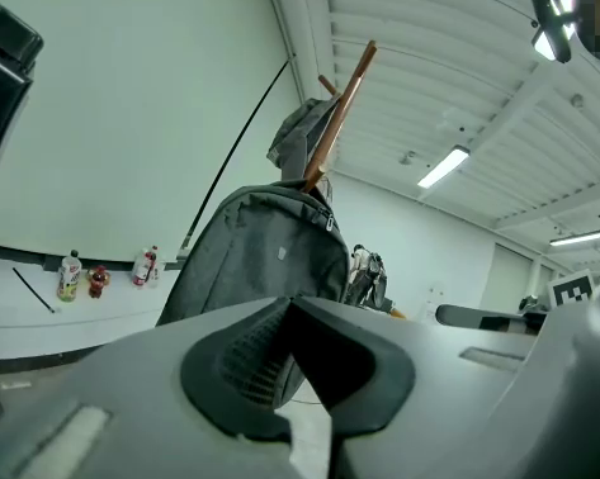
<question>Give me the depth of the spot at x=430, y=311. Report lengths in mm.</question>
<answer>approximately 3251 millimetres</answer>
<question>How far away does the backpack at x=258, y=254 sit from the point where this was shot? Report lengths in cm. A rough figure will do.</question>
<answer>approximately 33 centimetres</answer>
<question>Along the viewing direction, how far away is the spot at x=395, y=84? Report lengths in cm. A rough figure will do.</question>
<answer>approximately 151 centimetres</answer>
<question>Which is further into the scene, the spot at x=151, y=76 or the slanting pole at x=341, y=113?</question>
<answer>the spot at x=151, y=76</answer>
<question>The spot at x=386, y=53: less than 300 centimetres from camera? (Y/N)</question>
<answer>Y</answer>
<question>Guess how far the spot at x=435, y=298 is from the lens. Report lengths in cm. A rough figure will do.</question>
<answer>approximately 326 centimetres</answer>
